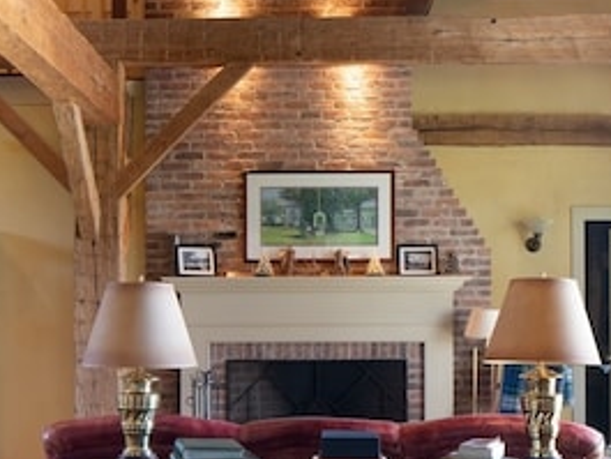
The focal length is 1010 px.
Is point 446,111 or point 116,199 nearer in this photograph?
point 116,199

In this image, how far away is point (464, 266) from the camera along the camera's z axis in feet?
23.9

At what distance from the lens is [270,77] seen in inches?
286

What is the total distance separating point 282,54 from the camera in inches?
250

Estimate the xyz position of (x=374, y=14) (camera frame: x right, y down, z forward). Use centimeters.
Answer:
(49, -150, 722)

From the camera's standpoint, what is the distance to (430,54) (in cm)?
645

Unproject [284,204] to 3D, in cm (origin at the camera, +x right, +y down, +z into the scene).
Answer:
(-15, -18, 718)

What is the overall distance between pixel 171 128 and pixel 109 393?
1.71 meters

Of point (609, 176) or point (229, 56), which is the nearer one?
point (229, 56)

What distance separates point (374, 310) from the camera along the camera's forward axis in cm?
698

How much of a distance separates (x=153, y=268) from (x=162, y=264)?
7 cm

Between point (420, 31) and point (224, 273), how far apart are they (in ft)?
7.06

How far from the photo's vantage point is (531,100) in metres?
7.79

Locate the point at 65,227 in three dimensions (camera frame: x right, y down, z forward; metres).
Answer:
(-1.71, -0.01, 7.24)

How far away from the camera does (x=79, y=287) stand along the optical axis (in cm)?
629

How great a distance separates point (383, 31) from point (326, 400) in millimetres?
2744

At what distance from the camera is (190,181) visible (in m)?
7.24

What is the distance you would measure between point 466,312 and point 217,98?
2.33 meters

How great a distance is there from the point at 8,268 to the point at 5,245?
6.5 inches

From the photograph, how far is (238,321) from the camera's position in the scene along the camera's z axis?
274 inches
